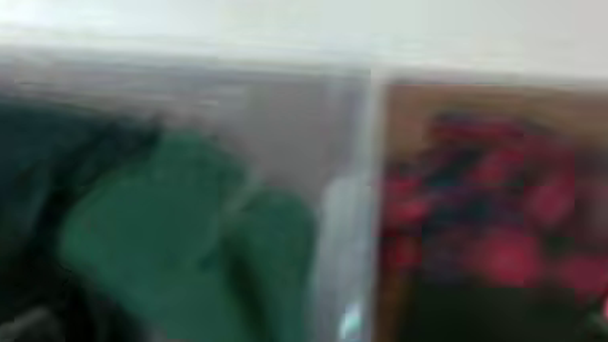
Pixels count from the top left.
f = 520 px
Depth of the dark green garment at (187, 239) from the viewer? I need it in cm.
31.4 cm.
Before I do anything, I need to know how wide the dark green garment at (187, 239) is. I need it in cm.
10.8 cm.
